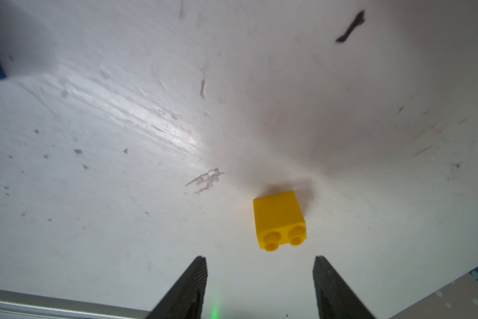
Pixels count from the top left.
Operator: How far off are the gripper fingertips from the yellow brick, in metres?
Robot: 0.034 meters
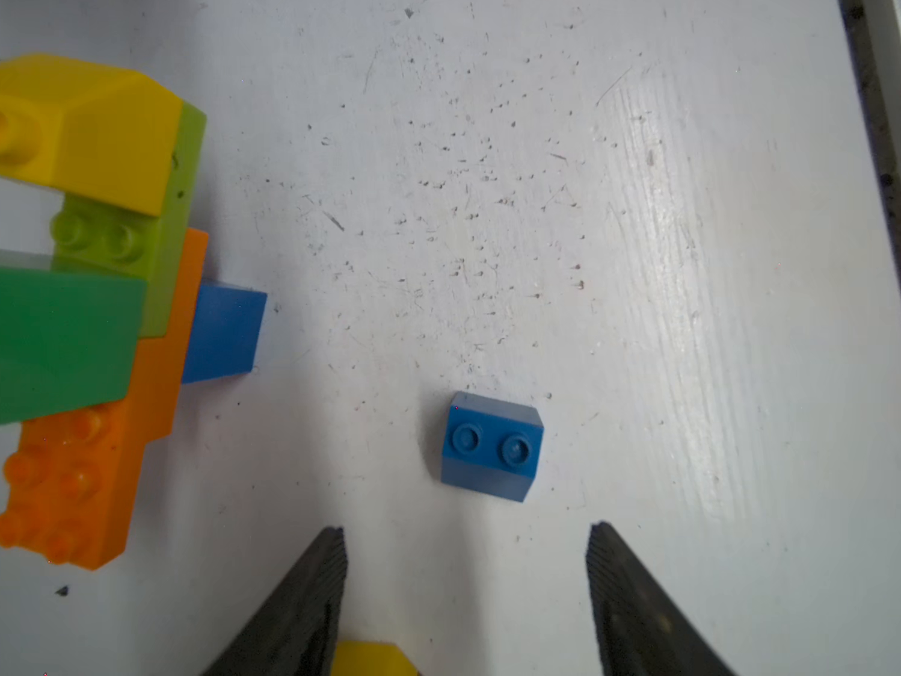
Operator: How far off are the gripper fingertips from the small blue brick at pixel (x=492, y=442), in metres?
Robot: 0.042 meters
